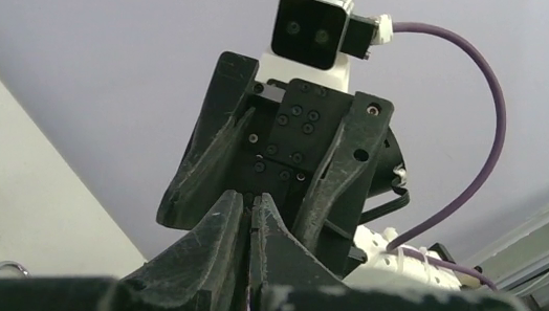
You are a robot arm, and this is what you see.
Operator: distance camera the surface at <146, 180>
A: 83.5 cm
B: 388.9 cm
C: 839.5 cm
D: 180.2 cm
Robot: A
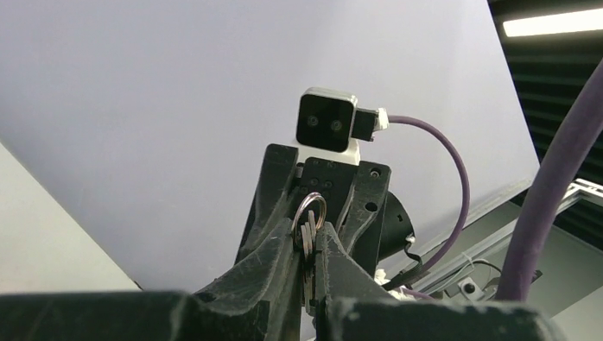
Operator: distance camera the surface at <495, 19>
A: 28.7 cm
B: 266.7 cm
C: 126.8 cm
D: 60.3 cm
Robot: B
